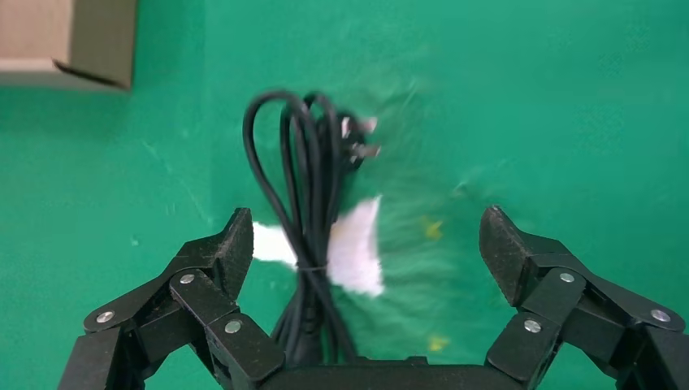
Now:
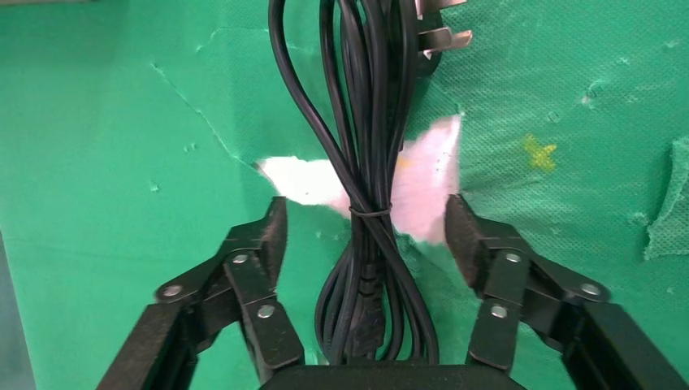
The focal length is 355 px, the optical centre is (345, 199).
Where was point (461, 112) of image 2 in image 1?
[378, 196]
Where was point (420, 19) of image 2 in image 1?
[345, 138]
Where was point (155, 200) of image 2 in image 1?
[134, 252]
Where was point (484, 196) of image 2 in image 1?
[395, 257]
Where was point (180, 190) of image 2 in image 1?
[158, 244]
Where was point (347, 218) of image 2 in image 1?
[294, 271]
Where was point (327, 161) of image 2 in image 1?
[281, 227]
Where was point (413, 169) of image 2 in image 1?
[345, 235]
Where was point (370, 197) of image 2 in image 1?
[312, 256]
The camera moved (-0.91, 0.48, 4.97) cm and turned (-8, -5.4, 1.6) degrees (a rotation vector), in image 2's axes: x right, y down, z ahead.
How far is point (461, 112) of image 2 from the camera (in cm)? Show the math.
Same point in image 1: (378, 196)
Lens distortion: small
Corrected for the turn = (378, 196) rotated by (8, 5.4, -1.6) degrees = (412, 144)
Disparity in x = 412 - 461 = -49 px
Pixels from centre = 412 - 345 = 67 px
Depth = (focal length * move right - pixels from centre * move ahead) / disparity = (355 * (-0.91) - 67 * 4.97) / (-49) = (-323.05 - 332.99) / (-49) = -656.04 / (-49) = 13.4 cm
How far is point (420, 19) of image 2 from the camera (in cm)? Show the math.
Same point in image 1: (345, 138)
Lens distortion: small
Corrected for the turn = (345, 138) rotated by (8, 5.4, -1.6) degrees = (377, 84)
Disparity in y = 84 - 19 = 65 px
Pixels from centre = 84 - 199 = -115 px
Depth = (focal length * move down - pixels from centre * move ahead) / disparity = (355 * 0.48 - (-115) * 4.97) / 65 = (170.4 - (-571.55)) / 65 = 741.95 / 65 = 11.4 cm
